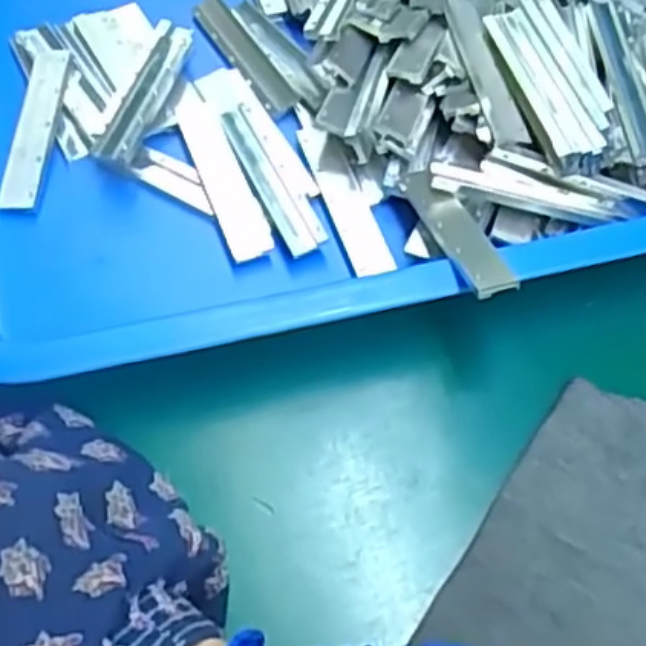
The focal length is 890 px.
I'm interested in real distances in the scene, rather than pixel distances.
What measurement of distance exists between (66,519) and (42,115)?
7.86 inches

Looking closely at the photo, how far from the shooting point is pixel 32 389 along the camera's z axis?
309 millimetres

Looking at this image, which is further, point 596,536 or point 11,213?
point 11,213

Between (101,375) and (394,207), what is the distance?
14.4cm

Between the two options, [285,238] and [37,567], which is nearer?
[37,567]

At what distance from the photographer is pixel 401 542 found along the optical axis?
1.036ft

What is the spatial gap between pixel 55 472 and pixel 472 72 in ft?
0.783

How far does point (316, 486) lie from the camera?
1.057 feet

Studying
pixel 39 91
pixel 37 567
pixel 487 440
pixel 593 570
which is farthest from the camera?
pixel 39 91

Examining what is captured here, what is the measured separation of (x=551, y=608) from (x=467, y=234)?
14.0 cm

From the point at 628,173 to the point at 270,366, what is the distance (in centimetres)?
17.4

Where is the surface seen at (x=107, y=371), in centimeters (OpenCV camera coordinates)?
(-7.4, 1.6, 31.1)

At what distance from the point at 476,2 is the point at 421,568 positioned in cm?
25.1

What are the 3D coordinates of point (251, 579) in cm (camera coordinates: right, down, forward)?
(-2.3, 8.5, 30.5)

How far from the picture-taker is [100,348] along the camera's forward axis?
31.1 centimetres

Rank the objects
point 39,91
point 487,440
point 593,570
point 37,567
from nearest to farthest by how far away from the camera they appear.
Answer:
point 37,567, point 593,570, point 487,440, point 39,91

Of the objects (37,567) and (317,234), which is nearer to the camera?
(37,567)

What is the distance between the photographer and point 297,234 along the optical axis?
0.366 metres

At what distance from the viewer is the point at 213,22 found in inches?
16.76

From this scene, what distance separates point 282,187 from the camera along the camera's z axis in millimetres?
372

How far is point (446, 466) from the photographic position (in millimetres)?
334

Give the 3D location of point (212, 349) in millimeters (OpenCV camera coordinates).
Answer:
(-39, 9, 316)

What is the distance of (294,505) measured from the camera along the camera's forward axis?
31.9cm
